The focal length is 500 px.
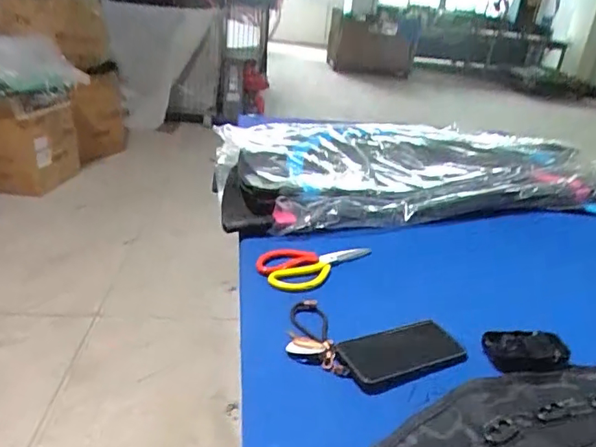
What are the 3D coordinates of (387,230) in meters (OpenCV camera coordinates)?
(0.178, 0.015, 0.980)

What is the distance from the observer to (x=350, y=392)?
0.582 metres

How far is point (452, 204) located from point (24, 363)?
1517mm

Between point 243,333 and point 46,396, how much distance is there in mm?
1268

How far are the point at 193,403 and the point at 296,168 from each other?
895mm

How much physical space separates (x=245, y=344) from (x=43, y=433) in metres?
1.030

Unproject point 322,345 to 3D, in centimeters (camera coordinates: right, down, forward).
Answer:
(3.2, 15.5, 63.3)

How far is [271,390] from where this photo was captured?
1.988ft

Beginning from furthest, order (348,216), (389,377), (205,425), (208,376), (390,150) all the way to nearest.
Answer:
(208,376) > (205,425) > (390,150) > (348,216) > (389,377)

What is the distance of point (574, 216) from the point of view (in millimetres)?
1187

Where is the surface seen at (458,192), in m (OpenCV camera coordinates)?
(0.357, -0.069, 1.097)

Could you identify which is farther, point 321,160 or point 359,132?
point 359,132

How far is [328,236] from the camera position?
94.2 cm

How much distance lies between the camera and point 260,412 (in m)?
0.591

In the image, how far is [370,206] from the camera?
1.001 meters

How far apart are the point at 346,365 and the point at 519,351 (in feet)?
0.788

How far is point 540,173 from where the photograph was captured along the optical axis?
4.214 ft

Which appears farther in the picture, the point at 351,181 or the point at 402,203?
the point at 351,181

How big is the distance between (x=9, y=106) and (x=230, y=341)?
5.428ft

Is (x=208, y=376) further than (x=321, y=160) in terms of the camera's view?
Yes

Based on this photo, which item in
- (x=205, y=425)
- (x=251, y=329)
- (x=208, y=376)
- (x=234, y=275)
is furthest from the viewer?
(x=234, y=275)

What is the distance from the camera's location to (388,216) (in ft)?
3.293

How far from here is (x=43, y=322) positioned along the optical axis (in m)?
1.861
